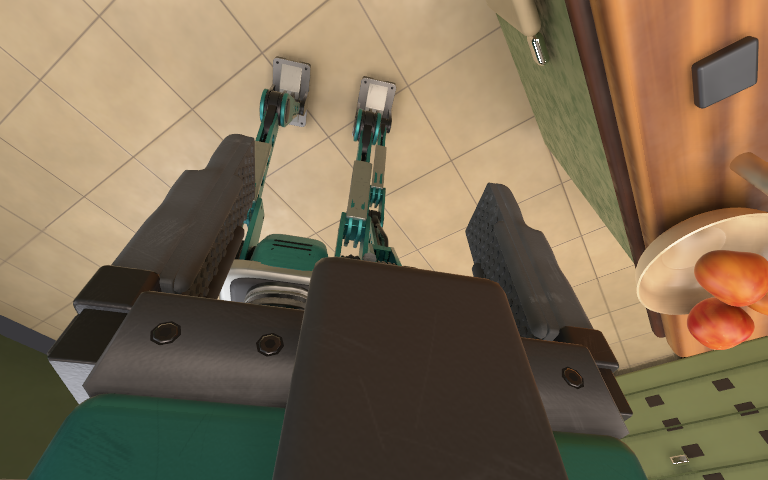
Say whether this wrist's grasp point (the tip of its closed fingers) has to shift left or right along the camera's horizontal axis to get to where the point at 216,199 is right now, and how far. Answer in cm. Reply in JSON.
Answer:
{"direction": "left", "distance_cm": 4.4}

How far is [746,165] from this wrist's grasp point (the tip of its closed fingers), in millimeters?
428

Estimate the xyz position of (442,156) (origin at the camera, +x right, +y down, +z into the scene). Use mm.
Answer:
(220, -314, 1384)

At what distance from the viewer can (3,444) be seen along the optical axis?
1923 mm

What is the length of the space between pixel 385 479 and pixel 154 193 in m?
1.726

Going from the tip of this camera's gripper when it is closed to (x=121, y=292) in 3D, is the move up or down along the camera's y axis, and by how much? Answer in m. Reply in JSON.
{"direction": "down", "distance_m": 0.033}

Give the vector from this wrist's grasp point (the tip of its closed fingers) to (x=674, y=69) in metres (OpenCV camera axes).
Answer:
(0.283, -0.141, 0.194)

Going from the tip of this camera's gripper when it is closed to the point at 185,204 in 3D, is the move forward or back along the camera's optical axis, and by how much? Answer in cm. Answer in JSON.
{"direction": "back", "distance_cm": 5.3}

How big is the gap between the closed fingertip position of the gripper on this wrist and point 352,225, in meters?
0.526

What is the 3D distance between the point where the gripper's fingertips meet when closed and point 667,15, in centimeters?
34.8

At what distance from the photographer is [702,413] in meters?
2.024

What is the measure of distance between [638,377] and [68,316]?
131.56 inches

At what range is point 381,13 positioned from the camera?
107.7 cm

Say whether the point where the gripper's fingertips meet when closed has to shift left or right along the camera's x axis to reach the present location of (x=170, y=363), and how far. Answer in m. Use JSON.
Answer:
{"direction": "left", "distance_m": 0.029}

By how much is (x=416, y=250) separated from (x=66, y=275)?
169.7 cm

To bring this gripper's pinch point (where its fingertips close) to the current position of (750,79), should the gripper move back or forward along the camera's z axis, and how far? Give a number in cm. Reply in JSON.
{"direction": "forward", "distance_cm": 18.7}

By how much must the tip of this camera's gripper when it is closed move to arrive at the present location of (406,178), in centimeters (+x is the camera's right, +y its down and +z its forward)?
(9.4, -22.0, 128.9)

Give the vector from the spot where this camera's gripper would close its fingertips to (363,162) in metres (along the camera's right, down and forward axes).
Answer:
(-0.036, -0.136, 0.592)

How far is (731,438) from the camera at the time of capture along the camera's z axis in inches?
74.87

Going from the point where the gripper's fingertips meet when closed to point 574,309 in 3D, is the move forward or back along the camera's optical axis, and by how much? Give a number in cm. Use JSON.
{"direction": "back", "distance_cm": 5.1}
